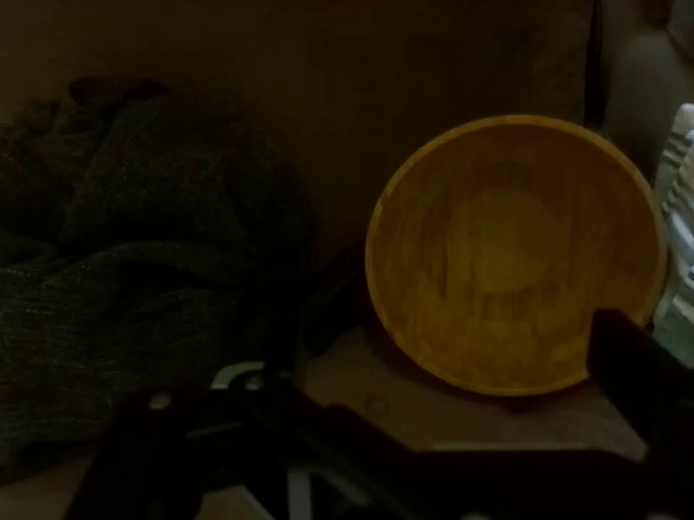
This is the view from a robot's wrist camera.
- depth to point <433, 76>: 59.5 centimeters
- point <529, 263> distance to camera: 61.3 centimeters
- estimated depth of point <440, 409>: 56.4 centimeters
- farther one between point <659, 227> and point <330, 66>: point <330, 66>
